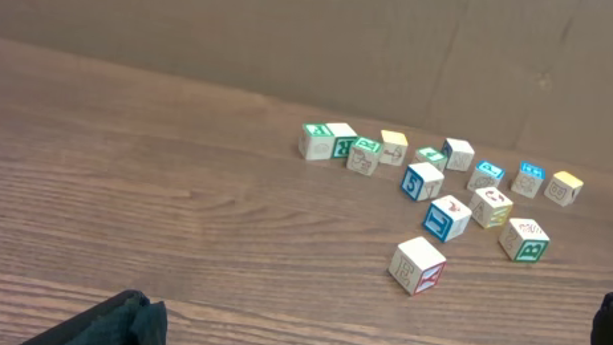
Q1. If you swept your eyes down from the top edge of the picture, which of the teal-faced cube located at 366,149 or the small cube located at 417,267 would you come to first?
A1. the teal-faced cube

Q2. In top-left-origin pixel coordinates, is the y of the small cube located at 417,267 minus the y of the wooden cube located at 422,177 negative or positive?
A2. positive

